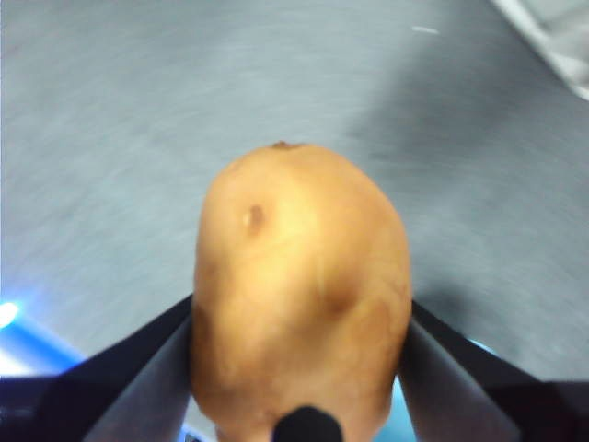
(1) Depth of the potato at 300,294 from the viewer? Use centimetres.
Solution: About 8.5 cm
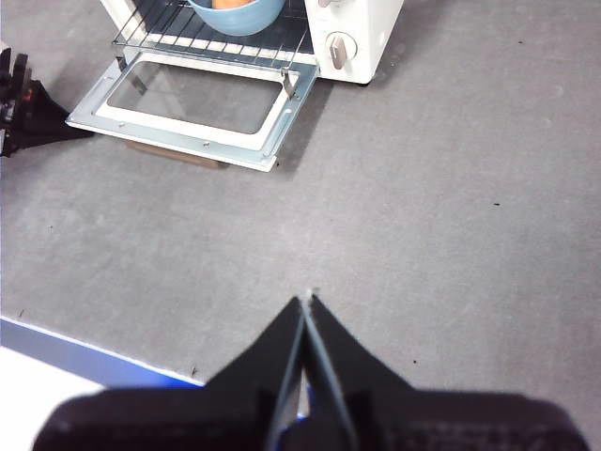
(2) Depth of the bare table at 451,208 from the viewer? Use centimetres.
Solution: About 44.7 cm
